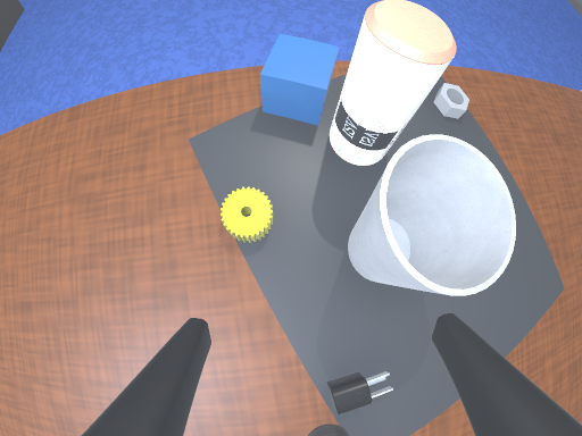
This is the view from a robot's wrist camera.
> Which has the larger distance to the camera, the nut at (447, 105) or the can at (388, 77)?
the nut
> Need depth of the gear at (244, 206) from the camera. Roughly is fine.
21 cm
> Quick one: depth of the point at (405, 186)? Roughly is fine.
18 cm
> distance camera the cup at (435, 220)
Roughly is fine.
19 cm
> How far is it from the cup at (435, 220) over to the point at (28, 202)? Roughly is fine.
37 cm
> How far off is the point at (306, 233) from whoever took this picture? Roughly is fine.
23 cm
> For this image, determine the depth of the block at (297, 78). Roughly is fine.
21 cm
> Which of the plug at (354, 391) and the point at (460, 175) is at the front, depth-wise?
the point at (460, 175)
